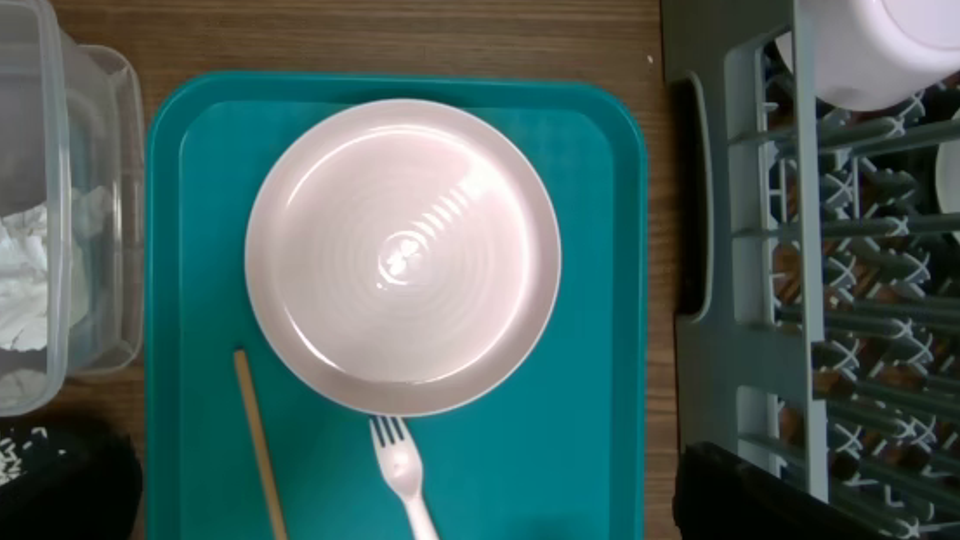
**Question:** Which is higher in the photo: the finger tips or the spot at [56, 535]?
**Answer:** The finger tips.

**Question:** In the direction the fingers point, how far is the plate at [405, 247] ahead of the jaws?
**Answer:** 24.7 cm.

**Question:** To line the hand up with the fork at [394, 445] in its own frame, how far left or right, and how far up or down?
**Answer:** 0.9 cm to the left and 18.0 cm down.

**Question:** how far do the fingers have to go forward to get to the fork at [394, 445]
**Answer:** 19.1 cm.

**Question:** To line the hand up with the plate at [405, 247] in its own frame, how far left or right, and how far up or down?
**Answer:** 0.3 cm to the left and 7.2 cm down.

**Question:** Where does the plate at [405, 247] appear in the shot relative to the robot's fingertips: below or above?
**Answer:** Above.

